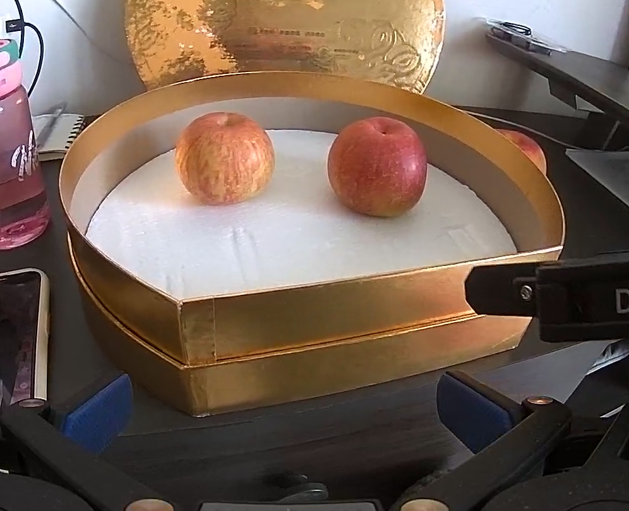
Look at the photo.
**Question:** Find the distance between the point at <548, 187> and the camera. (in cm)
**Answer:** 32.2

**Question:** How far away from the viewer does the point at <415, 312> sit (cm)?
**Answer:** 24.1

**Question:** Depth estimate for the point at <377, 40>, please. (in cm)
**Answer:** 48.5

**Question:** what is distance between the point at <569, 307> and the point at <548, 187>
(in cm)
**Answer:** 25.6

**Question:** What's the distance to the point at <50, 280> from the camera position (cm)?
**Answer:** 30.5

**Question:** How far into the scene is the point at <367, 270>, counting from the camera (cm)?
**Answer:** 33.1

**Question:** Tell me if the point at <193, 31> is beyond 19 centimetres from the camera. Return a boolean.
**Answer:** True

